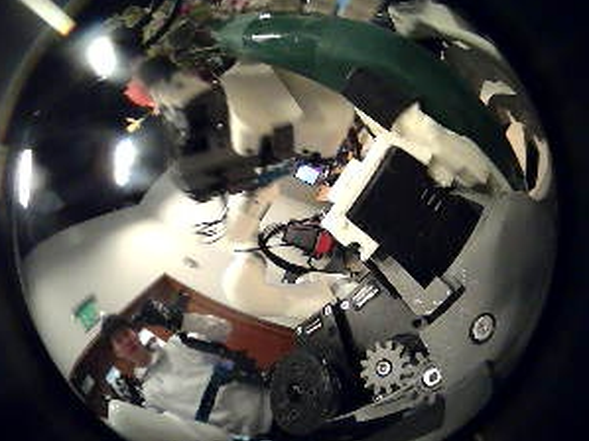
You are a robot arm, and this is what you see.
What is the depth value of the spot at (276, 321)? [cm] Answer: Approximately 136.7cm.
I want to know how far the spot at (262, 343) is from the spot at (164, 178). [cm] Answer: Best guess: 286.0cm.
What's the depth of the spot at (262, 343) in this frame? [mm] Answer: It's roughly 1148mm from the lens.
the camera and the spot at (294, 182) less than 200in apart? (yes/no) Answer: yes
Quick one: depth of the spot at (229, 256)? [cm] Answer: Maybe 166.1cm.
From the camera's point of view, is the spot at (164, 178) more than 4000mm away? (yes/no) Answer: no
